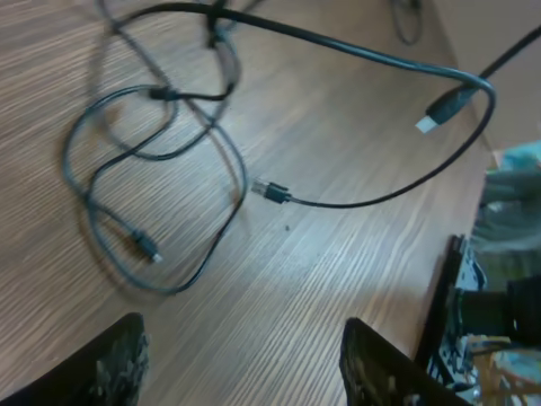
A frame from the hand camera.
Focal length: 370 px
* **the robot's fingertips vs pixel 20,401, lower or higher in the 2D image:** higher
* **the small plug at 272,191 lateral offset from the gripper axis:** 2.2cm right
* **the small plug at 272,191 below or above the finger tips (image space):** above
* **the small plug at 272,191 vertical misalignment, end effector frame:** 6.9cm down
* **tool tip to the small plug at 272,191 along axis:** 24.4cm
